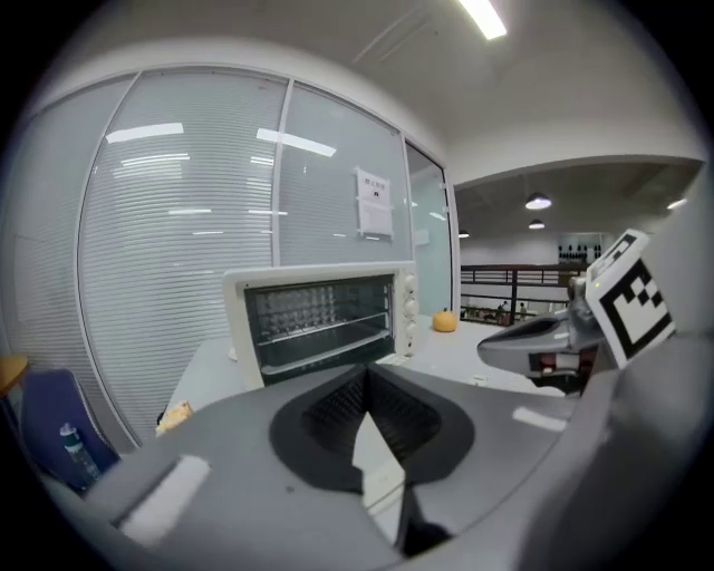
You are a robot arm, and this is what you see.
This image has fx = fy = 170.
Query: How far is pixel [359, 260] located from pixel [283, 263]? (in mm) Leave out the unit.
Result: 484
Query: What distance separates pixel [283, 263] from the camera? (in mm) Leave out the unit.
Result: 810
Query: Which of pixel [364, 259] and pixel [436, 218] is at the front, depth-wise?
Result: pixel [364, 259]
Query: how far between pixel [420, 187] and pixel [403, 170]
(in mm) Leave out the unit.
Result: 355
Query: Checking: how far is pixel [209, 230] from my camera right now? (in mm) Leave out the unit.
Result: 587
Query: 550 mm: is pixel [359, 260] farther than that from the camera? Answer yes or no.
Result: yes
